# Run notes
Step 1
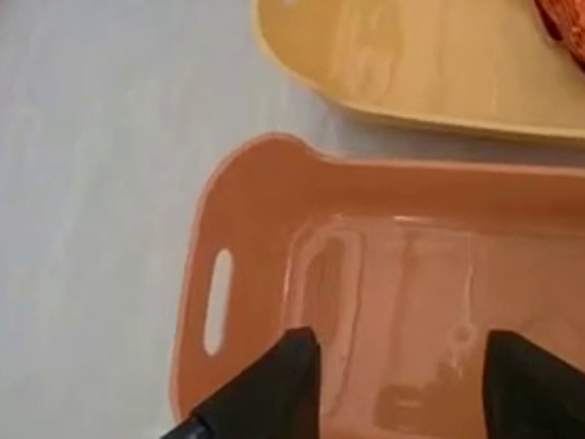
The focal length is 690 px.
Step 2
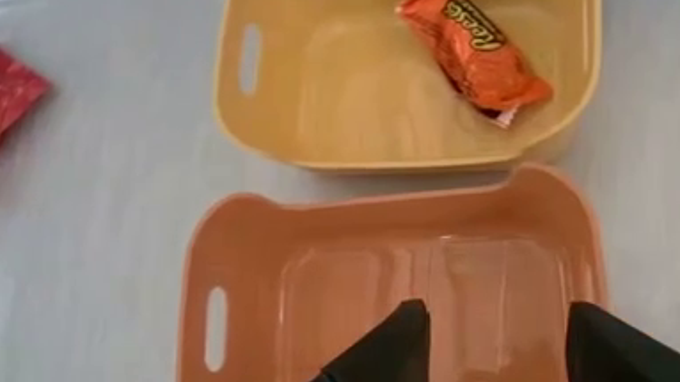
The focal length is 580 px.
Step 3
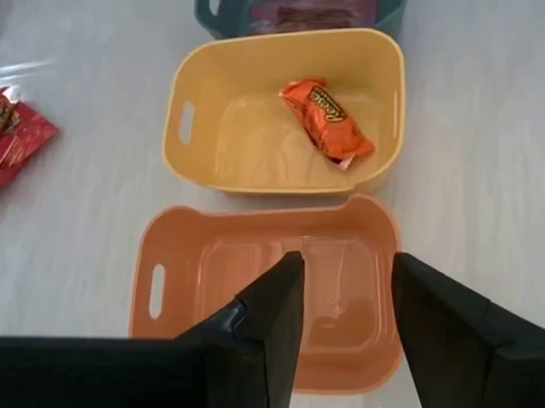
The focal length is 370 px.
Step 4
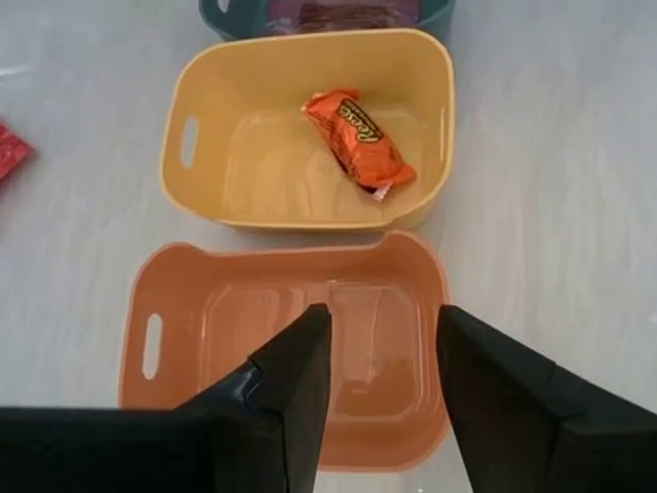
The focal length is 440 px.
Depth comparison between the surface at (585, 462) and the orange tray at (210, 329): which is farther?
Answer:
the orange tray at (210, 329)
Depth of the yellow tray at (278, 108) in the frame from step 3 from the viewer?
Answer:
296 millimeters
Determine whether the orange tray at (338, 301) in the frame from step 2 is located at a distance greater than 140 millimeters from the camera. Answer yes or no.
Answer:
yes
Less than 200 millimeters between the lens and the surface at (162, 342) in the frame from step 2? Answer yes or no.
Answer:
no
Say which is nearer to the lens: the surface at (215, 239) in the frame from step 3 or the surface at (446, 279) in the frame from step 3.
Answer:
the surface at (446, 279) in the frame from step 3
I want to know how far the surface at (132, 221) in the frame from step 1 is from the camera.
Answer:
283 millimeters
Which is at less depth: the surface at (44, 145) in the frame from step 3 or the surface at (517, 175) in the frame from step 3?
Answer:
the surface at (517, 175) in the frame from step 3
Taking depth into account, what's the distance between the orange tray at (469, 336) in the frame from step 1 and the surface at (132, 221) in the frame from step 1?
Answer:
141 millimeters
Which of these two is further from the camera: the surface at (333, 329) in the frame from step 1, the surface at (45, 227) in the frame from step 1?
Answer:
the surface at (45, 227) in the frame from step 1
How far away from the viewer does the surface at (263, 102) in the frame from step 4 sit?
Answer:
290 millimeters
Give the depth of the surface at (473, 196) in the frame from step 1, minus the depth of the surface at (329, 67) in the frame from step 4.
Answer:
-36 millimeters
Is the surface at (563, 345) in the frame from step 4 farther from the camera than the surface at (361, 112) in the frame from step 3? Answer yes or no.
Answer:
no
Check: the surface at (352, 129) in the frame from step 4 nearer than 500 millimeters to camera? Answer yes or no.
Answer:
yes
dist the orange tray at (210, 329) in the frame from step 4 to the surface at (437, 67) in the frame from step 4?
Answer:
195 millimeters
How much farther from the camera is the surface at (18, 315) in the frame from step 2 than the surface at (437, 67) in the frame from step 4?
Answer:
105 millimeters
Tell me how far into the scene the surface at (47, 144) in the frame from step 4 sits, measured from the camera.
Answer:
345 millimeters
